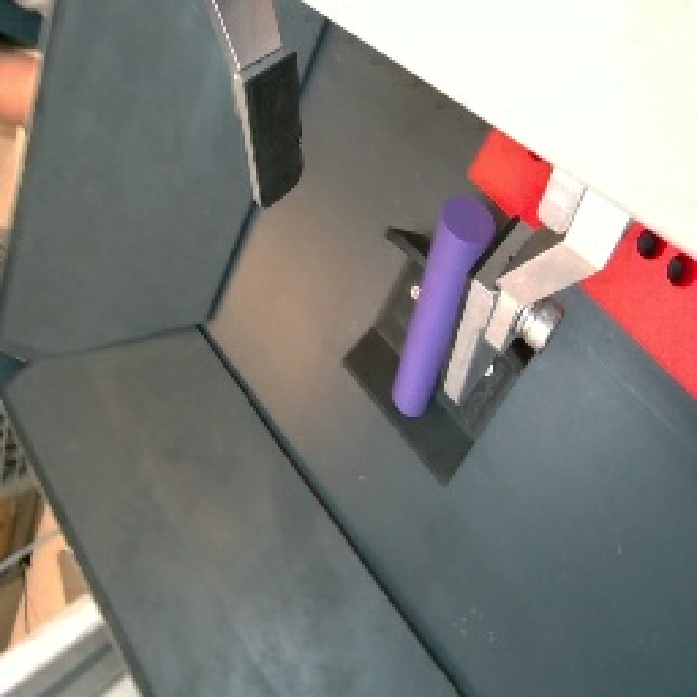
[request] In three-dimensional space, how far apart are pixel (322, 306) and pixel (330, 161)?
A. 10.6 centimetres
B. 5.6 centimetres
C. 37.8 centimetres
D. 20.0 centimetres
[reply] A
[request] How far away does pixel (387, 671) sit from the point where this was shot?
A. 38.9 centimetres
B. 22.4 centimetres
C. 67.7 centimetres
D. 117.6 centimetres
[reply] A
[request] Do you think the peg at (436, 306) or pixel (330, 161) is closer to the camera?
A. pixel (330, 161)
B. the peg at (436, 306)
[reply] B
[request] Please identify which of pixel (265, 311) and pixel (431, 344) is nearest the camera.
A. pixel (431, 344)
B. pixel (265, 311)
[reply] A
[request] closer one? pixel (322, 306) / pixel (652, 515)
A. pixel (652, 515)
B. pixel (322, 306)
[reply] A
